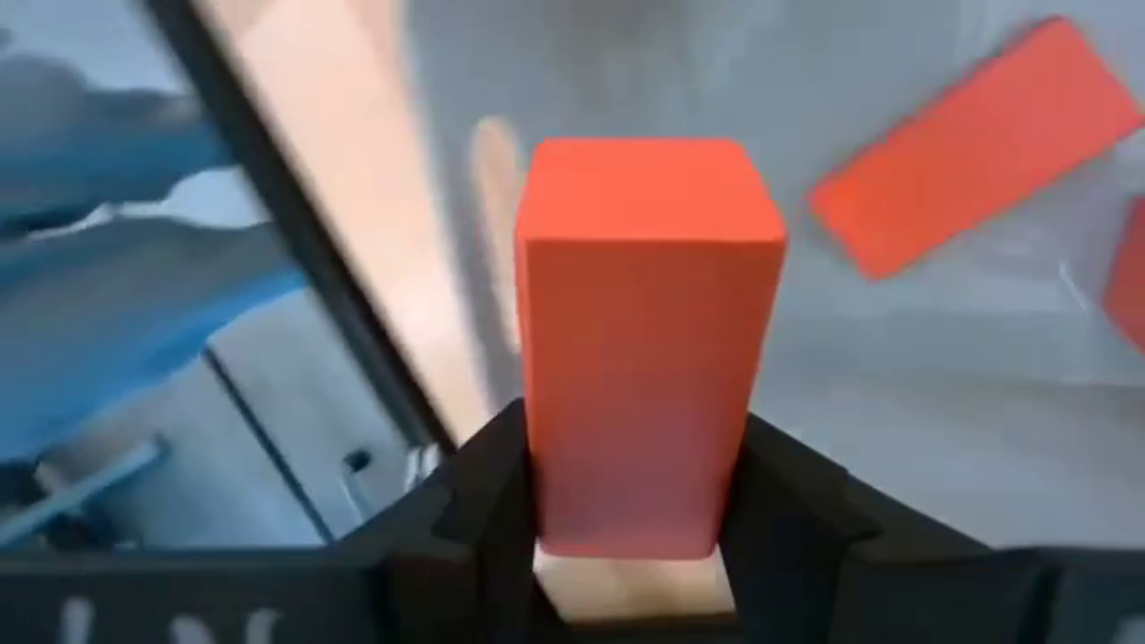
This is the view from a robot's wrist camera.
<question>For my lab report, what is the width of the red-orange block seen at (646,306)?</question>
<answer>3 centimeters.</answer>
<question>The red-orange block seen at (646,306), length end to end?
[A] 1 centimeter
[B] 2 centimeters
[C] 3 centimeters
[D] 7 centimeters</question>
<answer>[D] 7 centimeters</answer>
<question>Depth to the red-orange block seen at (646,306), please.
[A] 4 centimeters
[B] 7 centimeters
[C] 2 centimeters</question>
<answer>[B] 7 centimeters</answer>
